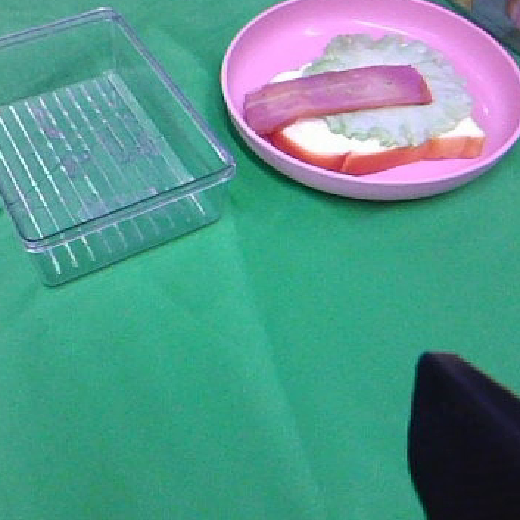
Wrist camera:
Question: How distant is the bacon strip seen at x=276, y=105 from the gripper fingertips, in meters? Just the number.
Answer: 0.403

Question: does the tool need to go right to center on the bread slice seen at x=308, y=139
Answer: yes

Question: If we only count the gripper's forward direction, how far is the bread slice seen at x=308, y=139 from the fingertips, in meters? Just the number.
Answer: 0.369

